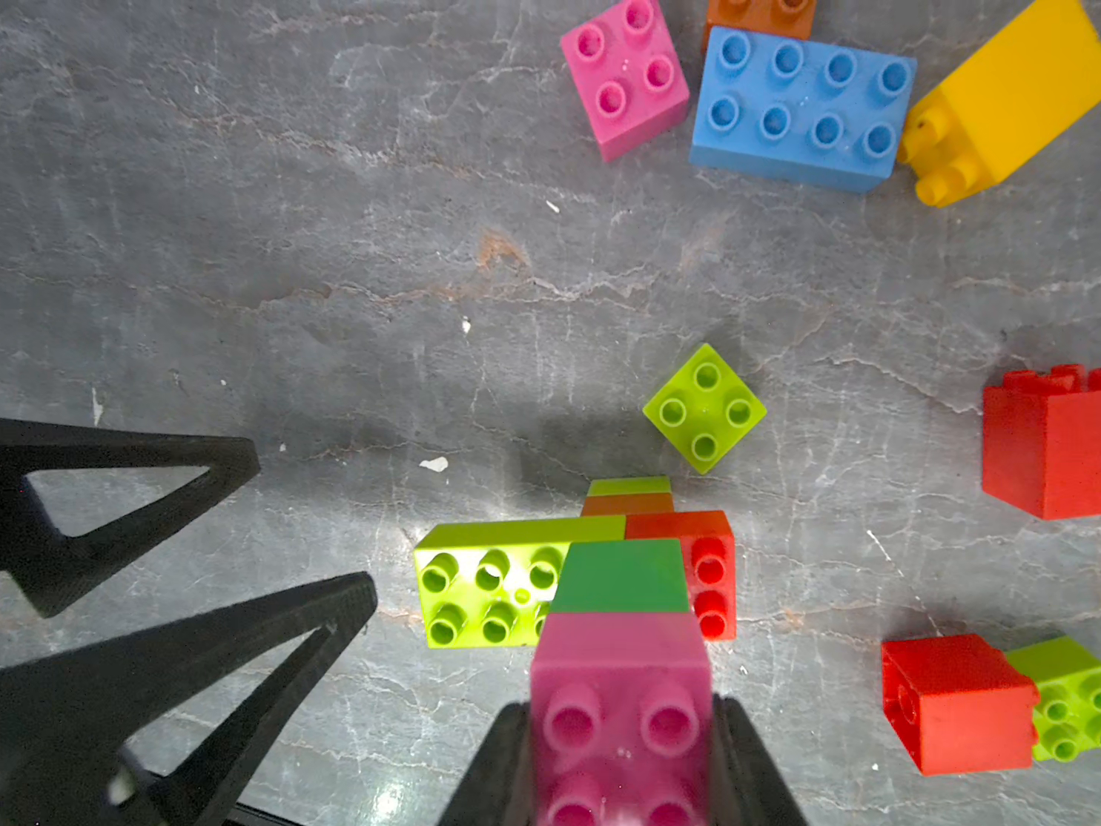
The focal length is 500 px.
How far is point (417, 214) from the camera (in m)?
0.19
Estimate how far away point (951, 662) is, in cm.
19.1
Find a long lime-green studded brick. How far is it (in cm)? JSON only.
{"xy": [487, 566], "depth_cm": 14.5}
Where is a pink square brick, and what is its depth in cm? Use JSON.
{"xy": [626, 69], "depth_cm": 15.5}
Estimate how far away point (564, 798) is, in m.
0.08
